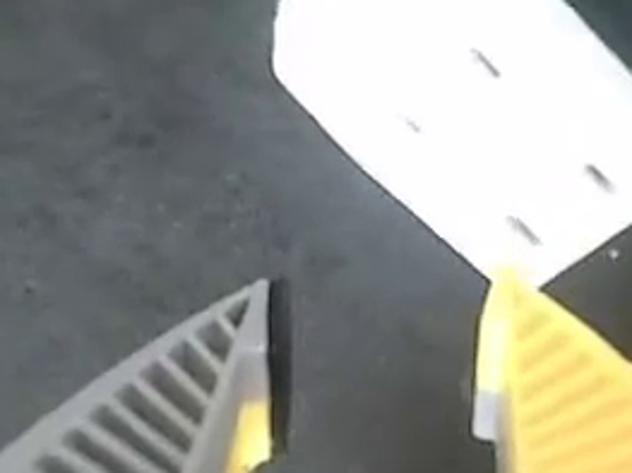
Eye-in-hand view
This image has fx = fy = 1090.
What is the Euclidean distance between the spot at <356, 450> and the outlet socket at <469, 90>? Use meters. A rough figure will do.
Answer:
0.08 metres
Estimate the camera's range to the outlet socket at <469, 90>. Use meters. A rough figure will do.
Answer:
0.13 metres
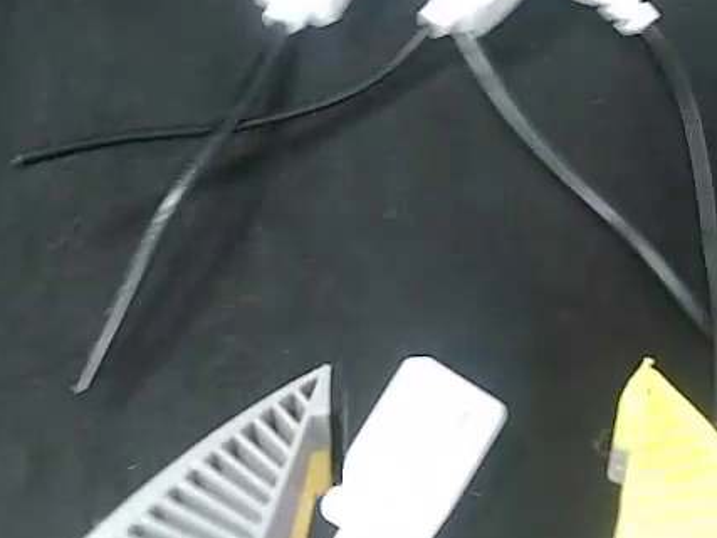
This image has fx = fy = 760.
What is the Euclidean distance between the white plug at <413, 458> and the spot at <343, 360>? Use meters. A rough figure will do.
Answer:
0.04 metres
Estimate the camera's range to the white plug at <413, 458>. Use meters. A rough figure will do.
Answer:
0.20 metres
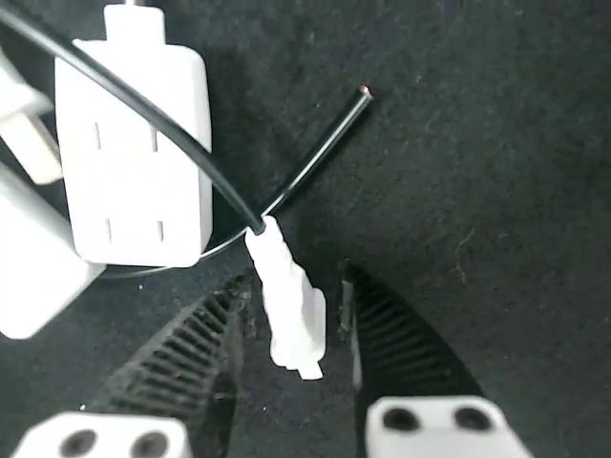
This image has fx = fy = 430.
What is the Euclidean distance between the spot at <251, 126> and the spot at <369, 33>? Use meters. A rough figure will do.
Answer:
0.04 metres
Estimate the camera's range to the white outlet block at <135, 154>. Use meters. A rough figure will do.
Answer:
0.10 metres
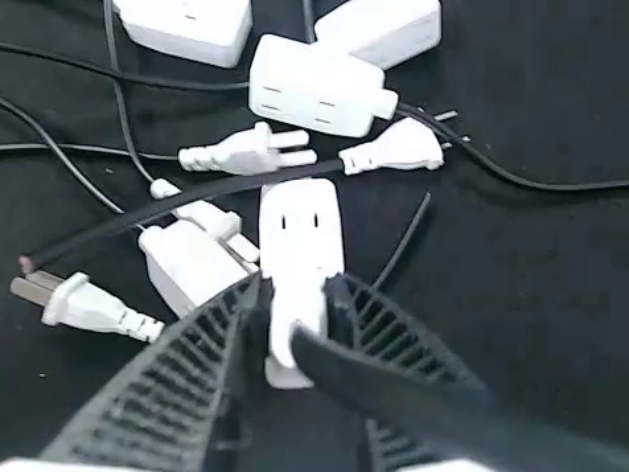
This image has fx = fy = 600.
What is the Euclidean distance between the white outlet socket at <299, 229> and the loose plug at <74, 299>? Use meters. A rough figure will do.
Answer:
0.08 metres
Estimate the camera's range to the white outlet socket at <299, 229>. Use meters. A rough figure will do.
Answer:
0.22 metres
